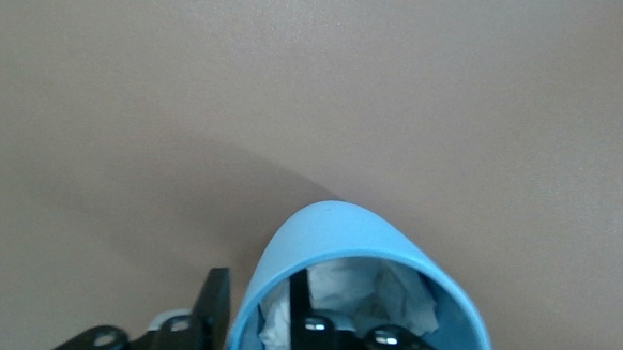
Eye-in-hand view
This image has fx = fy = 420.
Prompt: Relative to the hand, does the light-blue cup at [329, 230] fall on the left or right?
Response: Right.

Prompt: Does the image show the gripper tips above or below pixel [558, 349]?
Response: Above.

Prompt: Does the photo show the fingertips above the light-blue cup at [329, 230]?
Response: No.

